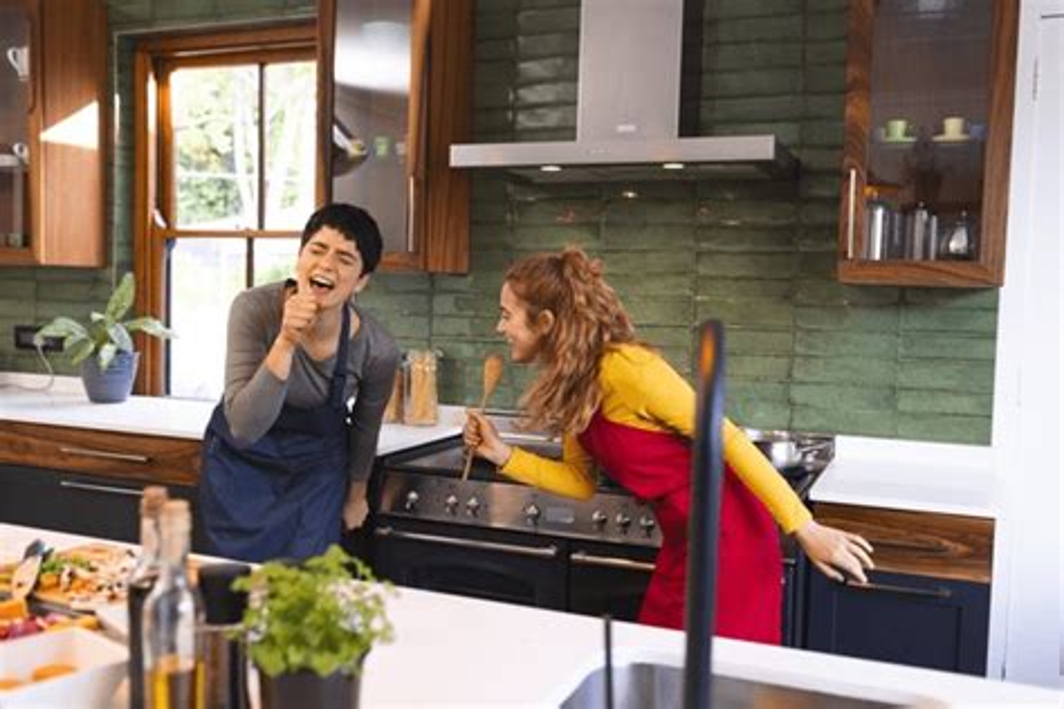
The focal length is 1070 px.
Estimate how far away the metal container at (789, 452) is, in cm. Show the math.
Edges: (745, 433), (833, 439)
Actual size ≈ 25.6 cm
Size in pixels = √((833 - 745)² + (439 - 433)²) = 88 px
Depth = focal length · actual size / size in pixels = 1070 · 25.6 / 88 = 311.3 cm
